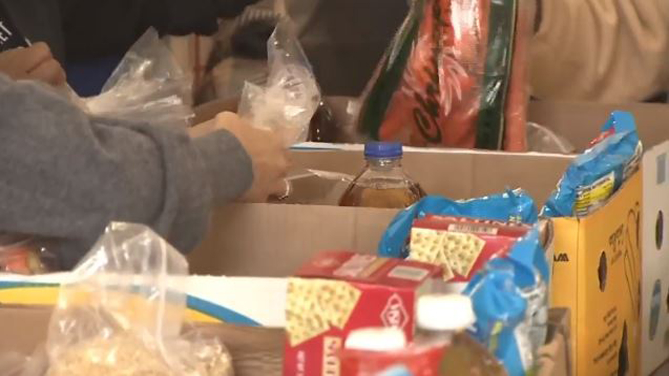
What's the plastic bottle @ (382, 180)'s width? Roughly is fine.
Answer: 9 cm
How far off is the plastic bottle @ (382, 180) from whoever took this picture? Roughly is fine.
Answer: 197 cm
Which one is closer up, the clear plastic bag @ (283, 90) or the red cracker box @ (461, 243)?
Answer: the red cracker box
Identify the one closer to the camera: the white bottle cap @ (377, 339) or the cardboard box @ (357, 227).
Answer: the white bottle cap
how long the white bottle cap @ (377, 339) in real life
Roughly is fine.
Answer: 5 cm
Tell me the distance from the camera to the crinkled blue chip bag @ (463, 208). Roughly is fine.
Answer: 169 cm
